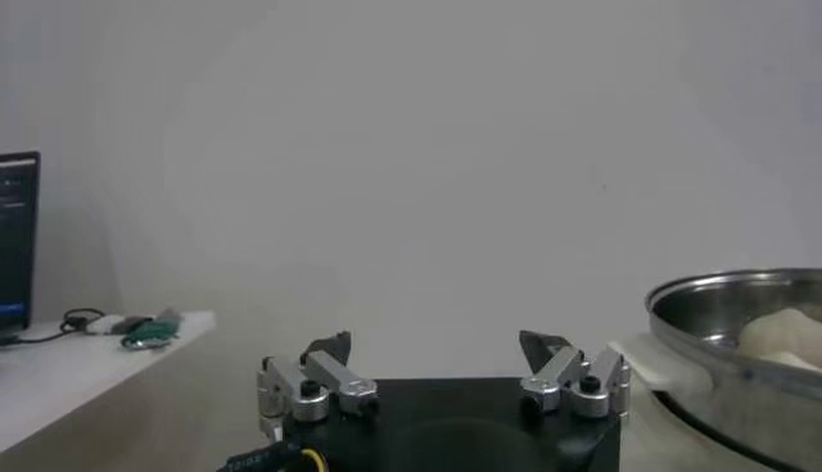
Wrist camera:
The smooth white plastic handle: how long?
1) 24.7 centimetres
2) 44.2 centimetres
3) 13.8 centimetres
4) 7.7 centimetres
4
